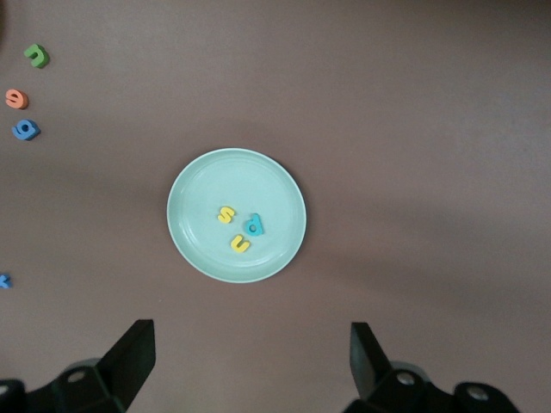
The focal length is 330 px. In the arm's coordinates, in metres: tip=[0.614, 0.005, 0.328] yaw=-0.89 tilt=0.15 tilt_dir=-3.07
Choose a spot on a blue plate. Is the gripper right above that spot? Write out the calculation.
Blue plate: at (239, 180)
Spot straight below the gripper: (286, 197)
Error right in the picture ~ -0.067 m
Error up in the picture ~ 0.024 m
Picture right, in the arm's axes = (cos(yaw), sin(yaw)) = (cos(-0.89), sin(-0.89)) = (0.629, -0.777)
Picture up, in the arm's axes = (-sin(yaw), cos(yaw)) = (0.777, 0.629)
Move = error right * picture right + error up * picture up = -0.067 * (0.629, -0.777) + 0.024 * (0.777, 0.629) = (-0.023, 0.067) m
Goal = tip + move = (0.614, 0.005) + (-0.023, 0.067) = (0.591, 0.072) m
Distance to move = sqrt((-0.023)**2 + 0.067**2) = 0.071 m
Lined up (within 0.02 m)? 0.071 >= 0.02, so no
